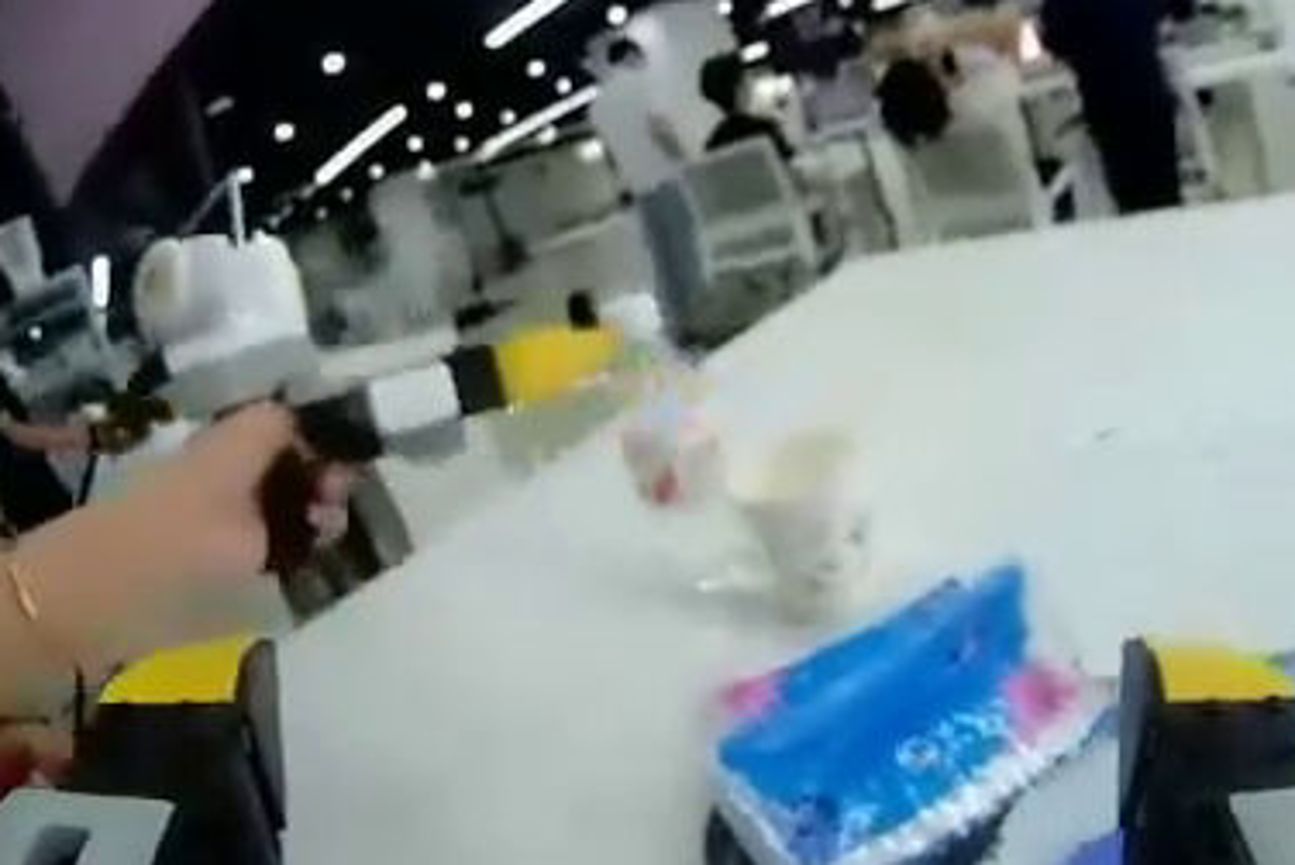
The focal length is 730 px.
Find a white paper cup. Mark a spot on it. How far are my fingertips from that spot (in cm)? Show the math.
Where the fingertips would meet: at (754, 629), depth ≈ 12.8 cm
White paper cup: at (804, 508), depth ≈ 32.9 cm
Forward = object depth - fingertip depth = 32.9 - 12.8 = 20.1 cm
Right of the fingertips ≈ 4.0 cm
Down from the fingertips ≈ 2.7 cm
Distance = sqrt(forward^2 + right^2 + down^2) = sqrt(20.1^2 + 4.0^2 + 2.7^2) = 20.7 cm
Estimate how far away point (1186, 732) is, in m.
0.07
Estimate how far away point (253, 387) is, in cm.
25.3
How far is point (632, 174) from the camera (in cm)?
378.3
